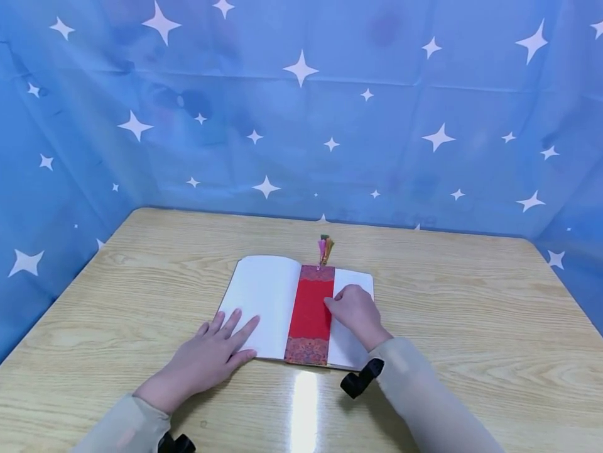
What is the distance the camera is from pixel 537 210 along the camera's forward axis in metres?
0.665

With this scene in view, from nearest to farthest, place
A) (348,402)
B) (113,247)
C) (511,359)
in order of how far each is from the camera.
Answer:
(348,402), (511,359), (113,247)

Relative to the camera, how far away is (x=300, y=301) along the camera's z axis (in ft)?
1.782

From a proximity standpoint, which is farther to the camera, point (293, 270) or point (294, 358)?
point (293, 270)

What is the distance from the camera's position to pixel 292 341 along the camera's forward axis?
18.96 inches

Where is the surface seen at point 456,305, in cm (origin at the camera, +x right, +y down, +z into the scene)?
(30.4, 17.2, 56.8)

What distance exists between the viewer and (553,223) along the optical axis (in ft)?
2.116

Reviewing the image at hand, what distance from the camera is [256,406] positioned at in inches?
16.51

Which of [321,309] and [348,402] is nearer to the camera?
[348,402]

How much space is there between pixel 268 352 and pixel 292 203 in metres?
0.377

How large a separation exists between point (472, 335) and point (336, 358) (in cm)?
25.4

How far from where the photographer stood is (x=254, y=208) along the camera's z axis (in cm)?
73.7

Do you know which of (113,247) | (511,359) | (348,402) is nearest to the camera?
(348,402)

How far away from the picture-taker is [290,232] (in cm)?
70.9

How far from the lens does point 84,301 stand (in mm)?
540

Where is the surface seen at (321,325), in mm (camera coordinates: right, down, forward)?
(35, 185, 499)

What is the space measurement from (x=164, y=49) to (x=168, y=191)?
31.7cm

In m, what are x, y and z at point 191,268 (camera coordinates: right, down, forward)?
(-0.223, 0.094, 0.614)

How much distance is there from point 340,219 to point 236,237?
0.259m

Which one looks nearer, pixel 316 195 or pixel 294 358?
pixel 294 358

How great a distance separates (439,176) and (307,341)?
1.548ft

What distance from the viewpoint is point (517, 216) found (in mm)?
691

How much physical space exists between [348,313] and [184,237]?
1.410 ft
